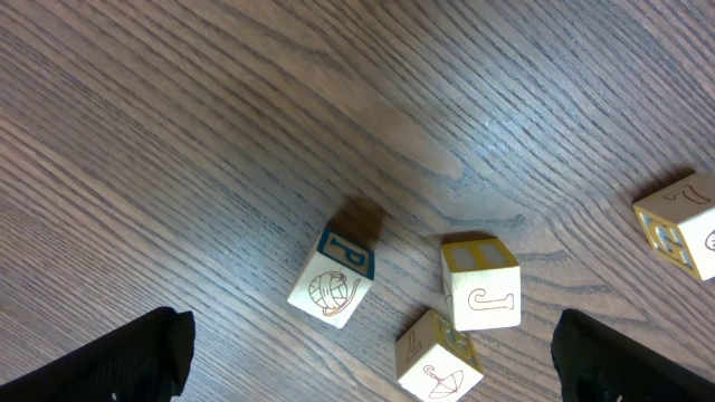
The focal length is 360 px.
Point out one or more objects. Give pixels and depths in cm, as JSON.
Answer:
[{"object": "umbrella", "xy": [439, 357], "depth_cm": 17.2}]

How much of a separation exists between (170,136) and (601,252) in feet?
0.73

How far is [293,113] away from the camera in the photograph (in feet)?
0.56

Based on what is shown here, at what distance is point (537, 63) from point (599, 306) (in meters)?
0.13

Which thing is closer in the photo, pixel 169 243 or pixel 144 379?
pixel 144 379

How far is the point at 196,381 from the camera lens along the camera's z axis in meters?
0.22

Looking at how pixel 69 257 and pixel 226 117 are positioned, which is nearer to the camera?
pixel 226 117

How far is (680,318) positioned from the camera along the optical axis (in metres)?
0.19

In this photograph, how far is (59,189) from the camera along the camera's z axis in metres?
0.19

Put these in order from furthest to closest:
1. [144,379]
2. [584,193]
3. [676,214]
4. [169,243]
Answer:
[169,243], [584,193], [676,214], [144,379]

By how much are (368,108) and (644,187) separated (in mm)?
136

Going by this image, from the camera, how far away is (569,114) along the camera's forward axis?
0.16m

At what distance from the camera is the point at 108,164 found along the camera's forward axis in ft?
0.60

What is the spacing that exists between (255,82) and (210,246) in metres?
0.09

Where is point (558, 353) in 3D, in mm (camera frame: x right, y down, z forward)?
(49, 37, 88)

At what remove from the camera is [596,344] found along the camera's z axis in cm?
7.4

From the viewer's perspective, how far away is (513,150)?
0.17 metres

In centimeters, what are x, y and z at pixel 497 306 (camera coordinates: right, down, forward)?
(6.1, 4.6, 16.0)
